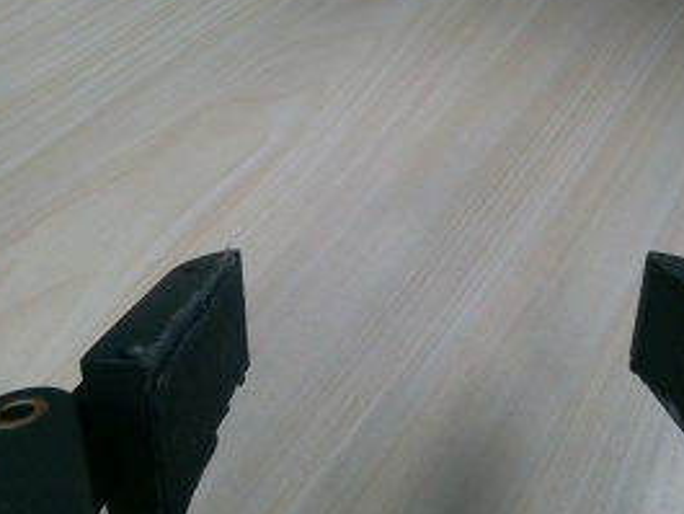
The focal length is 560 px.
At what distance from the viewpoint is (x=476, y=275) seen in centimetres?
15.9

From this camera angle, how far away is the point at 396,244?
16.7 cm

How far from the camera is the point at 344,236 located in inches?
6.69

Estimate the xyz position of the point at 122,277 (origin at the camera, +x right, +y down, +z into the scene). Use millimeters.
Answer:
(-63, 6, 169)

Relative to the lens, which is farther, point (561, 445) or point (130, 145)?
point (130, 145)

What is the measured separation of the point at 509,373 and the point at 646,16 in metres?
0.168

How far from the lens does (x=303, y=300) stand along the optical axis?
15.9cm

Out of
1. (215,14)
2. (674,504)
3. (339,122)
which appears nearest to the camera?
(674,504)

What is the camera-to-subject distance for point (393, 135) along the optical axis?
19.0cm

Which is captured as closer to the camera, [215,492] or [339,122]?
[215,492]

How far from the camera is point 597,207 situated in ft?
0.551

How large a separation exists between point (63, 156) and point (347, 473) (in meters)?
0.143

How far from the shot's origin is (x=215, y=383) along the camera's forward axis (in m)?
0.084

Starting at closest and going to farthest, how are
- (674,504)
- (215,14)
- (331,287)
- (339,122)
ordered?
(674,504) → (331,287) → (339,122) → (215,14)

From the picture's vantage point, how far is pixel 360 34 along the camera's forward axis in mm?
221

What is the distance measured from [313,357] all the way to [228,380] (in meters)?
0.061

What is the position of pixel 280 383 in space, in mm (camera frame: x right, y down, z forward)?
(-16, 33, 147)

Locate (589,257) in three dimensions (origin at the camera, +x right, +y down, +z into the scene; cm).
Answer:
(7.3, 0.0, 15.9)

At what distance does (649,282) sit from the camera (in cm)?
8.7

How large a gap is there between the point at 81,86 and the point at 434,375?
16.9 centimetres

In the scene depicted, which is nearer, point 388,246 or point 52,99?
point 388,246
